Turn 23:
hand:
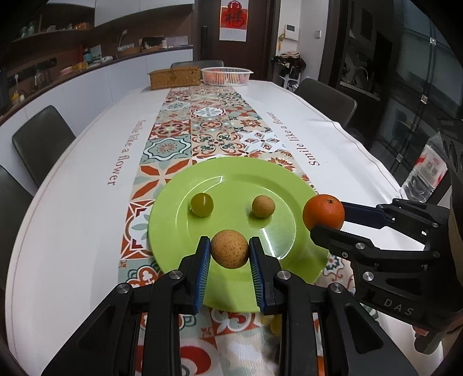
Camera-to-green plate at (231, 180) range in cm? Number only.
25.8
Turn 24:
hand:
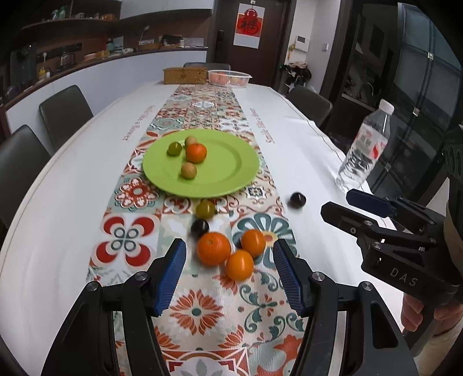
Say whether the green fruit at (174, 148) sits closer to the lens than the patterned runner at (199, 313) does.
no
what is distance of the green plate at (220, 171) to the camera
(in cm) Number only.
32.0
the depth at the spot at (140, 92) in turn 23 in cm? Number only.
70.6
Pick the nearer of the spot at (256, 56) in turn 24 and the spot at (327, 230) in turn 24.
spot at (327, 230) in turn 24
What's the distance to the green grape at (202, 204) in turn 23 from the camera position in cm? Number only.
20.4
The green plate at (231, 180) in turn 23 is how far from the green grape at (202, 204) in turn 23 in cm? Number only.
7.2
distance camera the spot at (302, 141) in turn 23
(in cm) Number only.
37.7
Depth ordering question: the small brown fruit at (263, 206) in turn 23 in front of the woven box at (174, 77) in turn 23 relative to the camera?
yes
